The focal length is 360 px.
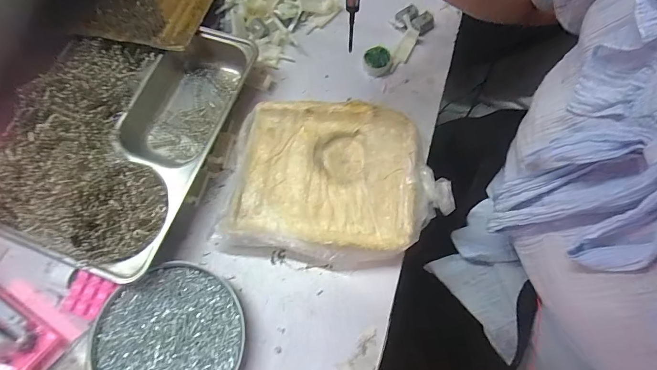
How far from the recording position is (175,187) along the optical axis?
356 millimetres

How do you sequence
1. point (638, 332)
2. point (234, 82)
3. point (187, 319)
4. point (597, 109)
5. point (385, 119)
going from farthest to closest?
1. point (234, 82)
2. point (385, 119)
3. point (187, 319)
4. point (597, 109)
5. point (638, 332)

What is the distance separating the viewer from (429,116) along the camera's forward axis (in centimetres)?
41.5

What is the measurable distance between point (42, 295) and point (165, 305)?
13.1cm

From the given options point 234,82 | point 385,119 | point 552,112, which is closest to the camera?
point 552,112

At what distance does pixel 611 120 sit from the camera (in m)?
0.232

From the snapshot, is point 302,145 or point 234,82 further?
point 234,82

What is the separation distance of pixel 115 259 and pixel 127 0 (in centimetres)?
30.7

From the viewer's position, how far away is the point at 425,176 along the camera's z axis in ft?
1.191

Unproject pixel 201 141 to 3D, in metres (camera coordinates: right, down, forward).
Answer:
(-0.141, -0.048, 0.399)

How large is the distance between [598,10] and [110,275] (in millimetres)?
442

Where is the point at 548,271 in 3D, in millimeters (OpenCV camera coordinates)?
(171, 67, 278)

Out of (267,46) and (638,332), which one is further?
(267,46)

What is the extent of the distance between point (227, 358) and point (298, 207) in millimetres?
151

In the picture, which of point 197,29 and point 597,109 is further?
point 197,29

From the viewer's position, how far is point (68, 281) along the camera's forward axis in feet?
1.181

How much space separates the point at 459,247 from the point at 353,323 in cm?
16.6

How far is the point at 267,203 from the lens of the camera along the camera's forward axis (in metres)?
0.358

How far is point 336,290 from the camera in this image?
0.356 meters

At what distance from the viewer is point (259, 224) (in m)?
0.350

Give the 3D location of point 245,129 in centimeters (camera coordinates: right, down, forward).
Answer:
(-8.9, -5.9, 38.7)

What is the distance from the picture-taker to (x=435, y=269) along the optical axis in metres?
0.435

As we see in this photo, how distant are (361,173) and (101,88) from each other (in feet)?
0.930
